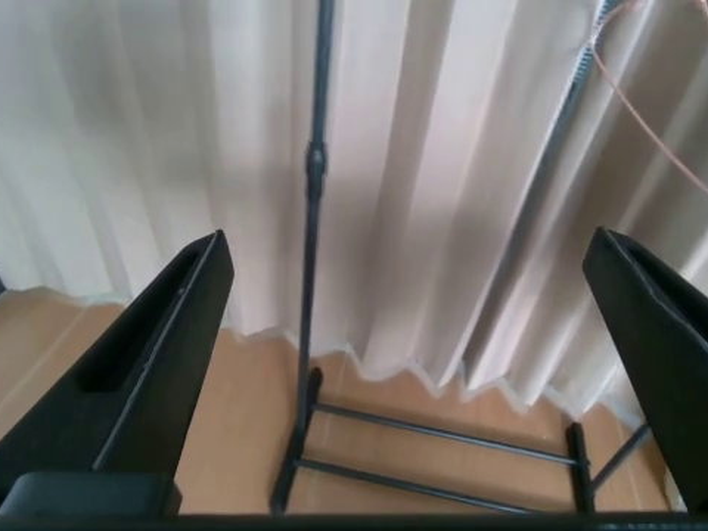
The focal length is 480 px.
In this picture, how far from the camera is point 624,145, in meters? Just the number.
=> 0.892
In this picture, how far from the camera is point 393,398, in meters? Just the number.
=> 1.384
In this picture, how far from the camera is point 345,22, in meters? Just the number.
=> 0.840
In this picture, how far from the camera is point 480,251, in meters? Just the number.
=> 1.090
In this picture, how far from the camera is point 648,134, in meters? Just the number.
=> 0.849
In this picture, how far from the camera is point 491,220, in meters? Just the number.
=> 1.031
